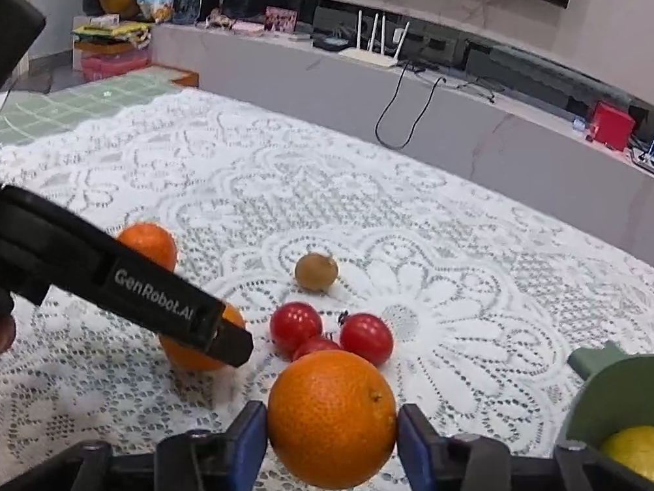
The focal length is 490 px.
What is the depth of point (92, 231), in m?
0.126
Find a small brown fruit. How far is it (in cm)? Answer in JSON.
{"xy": [313, 272], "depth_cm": 32.1}
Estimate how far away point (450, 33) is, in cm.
157.3
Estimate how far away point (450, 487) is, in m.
0.097
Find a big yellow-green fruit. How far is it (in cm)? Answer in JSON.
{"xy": [651, 452], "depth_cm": 18.1}
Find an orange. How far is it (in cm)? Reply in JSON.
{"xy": [332, 405], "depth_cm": 13.5}
